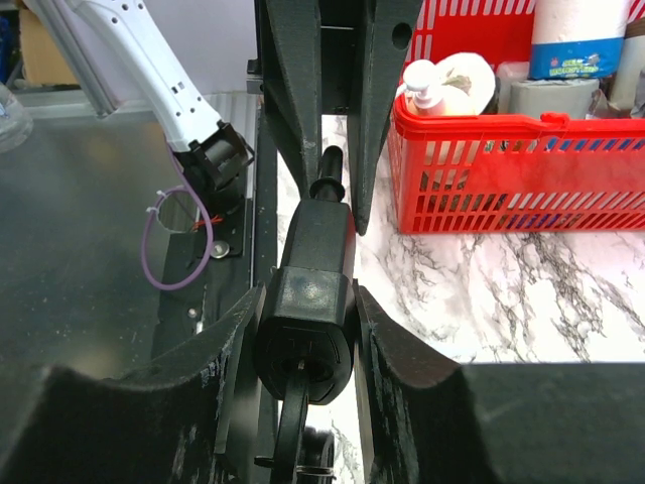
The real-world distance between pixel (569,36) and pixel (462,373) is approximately 60 cm.
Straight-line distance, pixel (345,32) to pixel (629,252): 59 cm.
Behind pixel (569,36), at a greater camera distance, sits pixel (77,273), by 8 cm.
